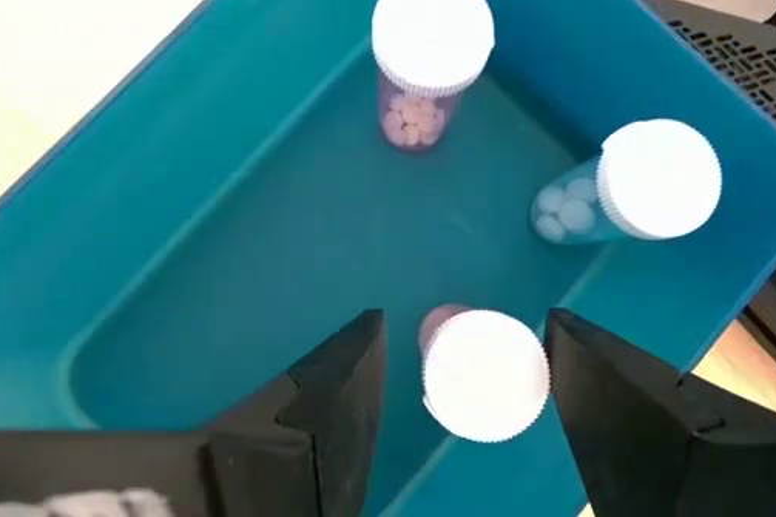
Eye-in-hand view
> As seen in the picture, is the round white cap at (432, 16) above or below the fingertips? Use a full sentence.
In the picture, the round white cap at (432, 16) is above the fingertips.
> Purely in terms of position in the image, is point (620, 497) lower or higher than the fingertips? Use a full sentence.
In the image, point (620, 497) appears lower than the fingertips.
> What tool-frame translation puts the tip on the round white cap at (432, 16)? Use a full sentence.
The three-part move needed to put the fingertips on the round white cap at (432, 16) is 7 millimeters to the left, 63 millimeters up and 21 millimeters forward.
